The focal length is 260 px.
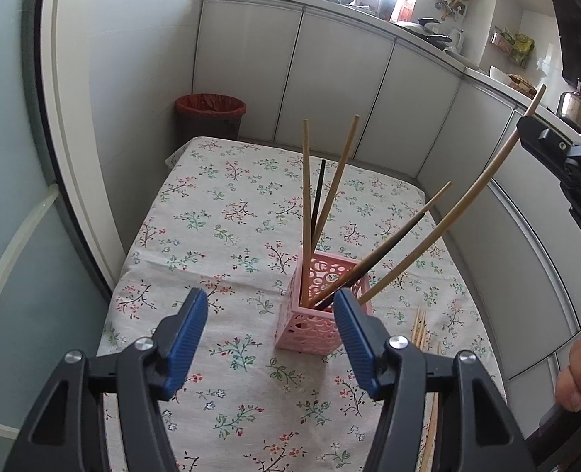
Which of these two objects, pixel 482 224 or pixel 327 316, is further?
pixel 482 224

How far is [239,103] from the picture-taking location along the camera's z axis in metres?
0.86

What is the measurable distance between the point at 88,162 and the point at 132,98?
36.3cm

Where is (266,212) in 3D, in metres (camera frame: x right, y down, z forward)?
(-0.040, -0.039, 0.422)

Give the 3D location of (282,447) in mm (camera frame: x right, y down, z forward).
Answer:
(-2, 213, 191)

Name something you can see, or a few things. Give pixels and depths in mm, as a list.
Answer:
- flowered cloth (215, 233): 366 mm

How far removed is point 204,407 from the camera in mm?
203

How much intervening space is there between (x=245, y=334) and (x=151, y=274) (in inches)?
5.55

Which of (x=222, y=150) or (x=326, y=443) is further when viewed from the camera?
(x=222, y=150)

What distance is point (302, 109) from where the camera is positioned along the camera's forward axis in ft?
3.28

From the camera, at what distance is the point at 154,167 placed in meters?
0.72

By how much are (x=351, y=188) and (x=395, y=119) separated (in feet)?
2.45

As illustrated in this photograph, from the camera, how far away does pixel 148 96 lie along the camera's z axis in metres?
0.54

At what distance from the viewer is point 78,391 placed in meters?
0.04

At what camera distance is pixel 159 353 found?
69 mm

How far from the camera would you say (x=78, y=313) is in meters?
0.26

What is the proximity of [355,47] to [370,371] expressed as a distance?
110.1cm

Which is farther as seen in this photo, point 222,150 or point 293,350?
point 222,150
